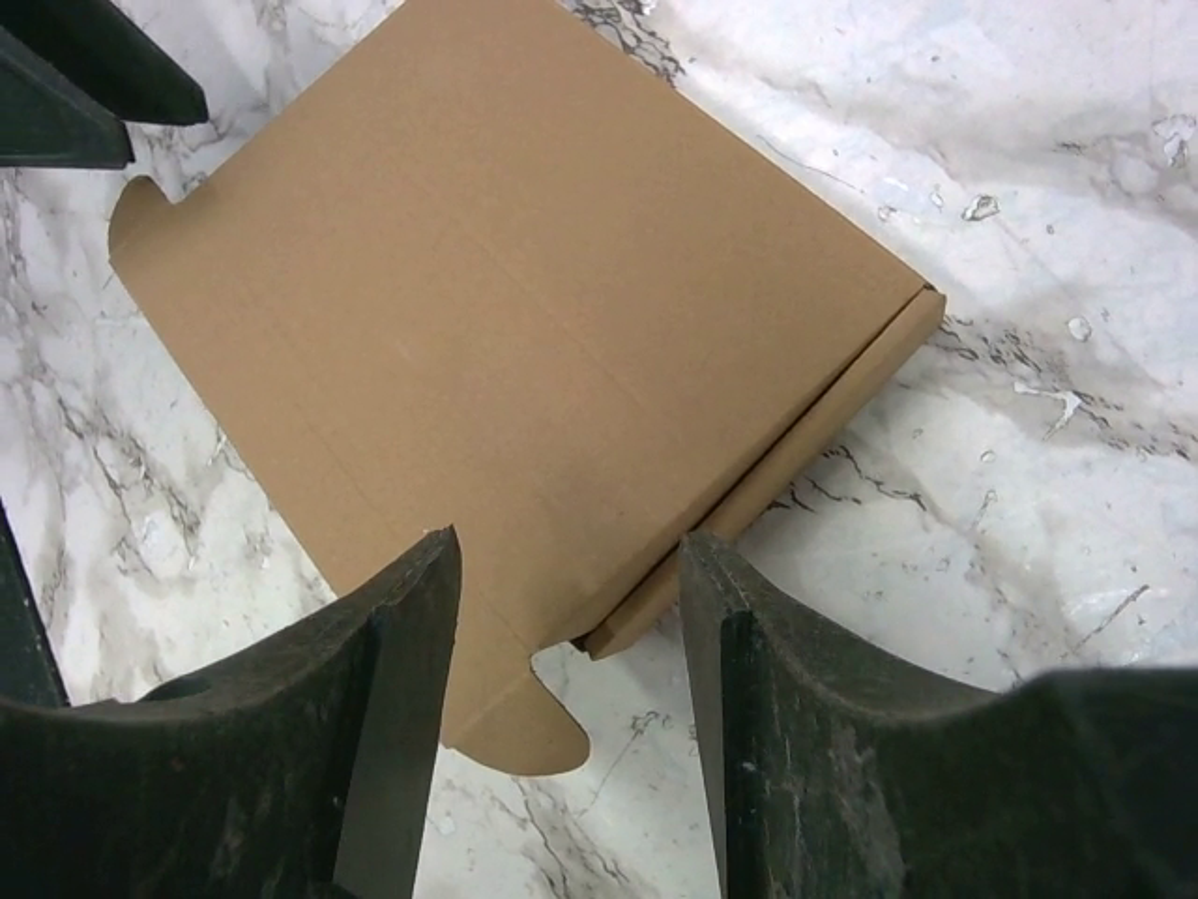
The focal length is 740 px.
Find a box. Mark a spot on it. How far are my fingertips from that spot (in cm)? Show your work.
Where the fingertips would meet: at (568, 543), depth ≈ 14.9 cm
Box: at (493, 294), depth ≈ 20.5 cm
Forward = object depth - fingertip depth = 20.5 - 14.9 = 5.6 cm
Right of the fingertips ≈ -2.4 cm
Down from the fingertips ≈ -6.2 cm
Total distance = sqrt(forward^2 + right^2 + down^2) = sqrt(5.6^2 + (-2.4)^2 + (-6.2)^2) = 8.7 cm
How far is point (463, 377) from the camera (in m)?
0.200
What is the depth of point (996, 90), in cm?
20.1
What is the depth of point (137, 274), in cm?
23.6
